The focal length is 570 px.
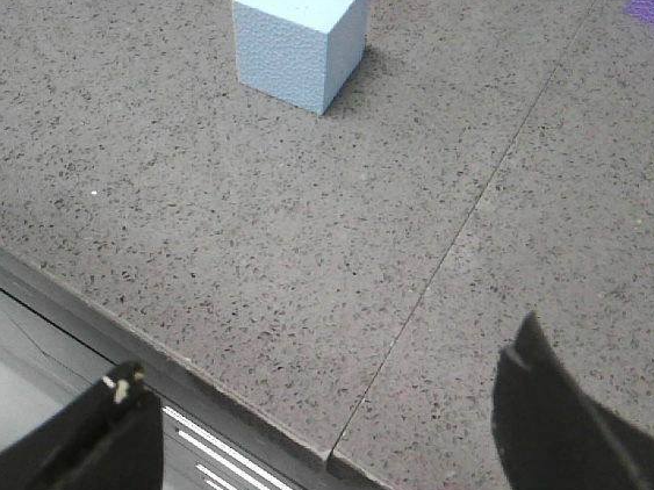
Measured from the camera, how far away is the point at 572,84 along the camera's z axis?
1.251 ft

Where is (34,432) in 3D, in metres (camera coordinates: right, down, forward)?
(-0.044, 0.028, 0.086)

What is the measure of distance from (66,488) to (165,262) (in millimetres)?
216

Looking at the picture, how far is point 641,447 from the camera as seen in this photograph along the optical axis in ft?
0.260

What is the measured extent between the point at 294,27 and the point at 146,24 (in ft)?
0.434

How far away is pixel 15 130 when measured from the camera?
0.326 m

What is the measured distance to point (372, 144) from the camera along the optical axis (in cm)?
34.1

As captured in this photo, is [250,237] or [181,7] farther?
[181,7]

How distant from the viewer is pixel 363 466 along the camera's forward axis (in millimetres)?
244

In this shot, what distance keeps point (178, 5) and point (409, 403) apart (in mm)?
308

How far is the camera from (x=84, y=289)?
27.7cm

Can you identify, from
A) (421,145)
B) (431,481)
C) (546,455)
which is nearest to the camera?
(546,455)

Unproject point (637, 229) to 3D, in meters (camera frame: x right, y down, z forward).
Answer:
(0.170, -0.009, 0.321)

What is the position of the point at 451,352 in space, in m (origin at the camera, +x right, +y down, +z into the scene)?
(0.059, 0.051, 0.274)

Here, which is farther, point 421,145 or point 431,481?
point 421,145

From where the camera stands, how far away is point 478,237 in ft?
1.019

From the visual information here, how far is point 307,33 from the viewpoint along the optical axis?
1.003 ft

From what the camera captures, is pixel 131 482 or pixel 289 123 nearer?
pixel 131 482

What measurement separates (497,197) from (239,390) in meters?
0.178

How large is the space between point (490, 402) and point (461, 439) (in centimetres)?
2.5

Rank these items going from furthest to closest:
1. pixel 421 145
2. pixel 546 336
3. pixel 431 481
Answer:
pixel 421 145, pixel 546 336, pixel 431 481

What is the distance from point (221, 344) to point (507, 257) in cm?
15.5

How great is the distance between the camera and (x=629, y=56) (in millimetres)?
401
